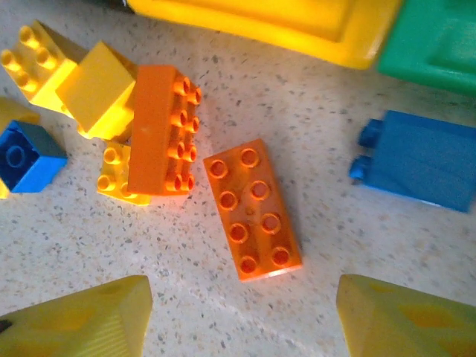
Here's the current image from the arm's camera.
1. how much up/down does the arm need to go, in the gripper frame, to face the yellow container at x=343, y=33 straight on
Moving 2.9 inches up aligns it.
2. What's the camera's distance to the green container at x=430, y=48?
Its depth is about 4.1 inches.
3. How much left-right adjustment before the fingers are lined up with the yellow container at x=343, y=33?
Roughly 1.5 inches right.
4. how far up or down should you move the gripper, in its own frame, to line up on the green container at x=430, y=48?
Go 2.7 inches up.
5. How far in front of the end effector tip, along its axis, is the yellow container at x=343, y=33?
Roughly 2.3 inches ahead of the tips.
